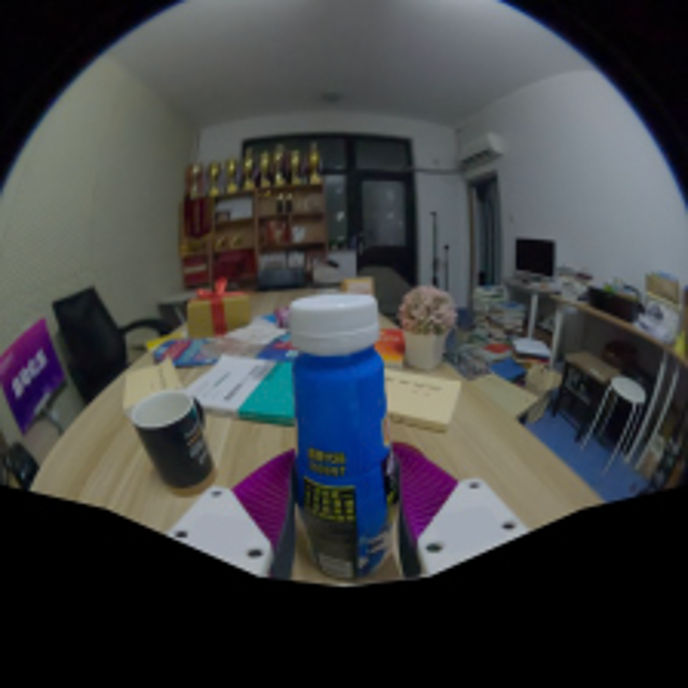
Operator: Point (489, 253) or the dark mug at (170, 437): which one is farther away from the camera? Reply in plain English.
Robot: Of point (489, 253) and the dark mug at (170, 437), the camera is farther from point (489, 253).
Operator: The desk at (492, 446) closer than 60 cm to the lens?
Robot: yes
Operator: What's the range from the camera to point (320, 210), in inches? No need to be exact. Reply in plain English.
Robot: From where the picture was taken, point (320, 210) is about 117 in away.
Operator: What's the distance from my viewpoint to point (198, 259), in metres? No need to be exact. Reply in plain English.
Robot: Relative to the camera, point (198, 259) sits at a depth of 2.80 m.
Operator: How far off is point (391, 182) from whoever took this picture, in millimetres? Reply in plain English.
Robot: The estimated depth of point (391, 182) from the camera is 3210 mm.
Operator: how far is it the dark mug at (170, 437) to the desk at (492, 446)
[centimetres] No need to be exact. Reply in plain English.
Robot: The distance of the dark mug at (170, 437) from the desk at (492, 446) is about 39 cm.
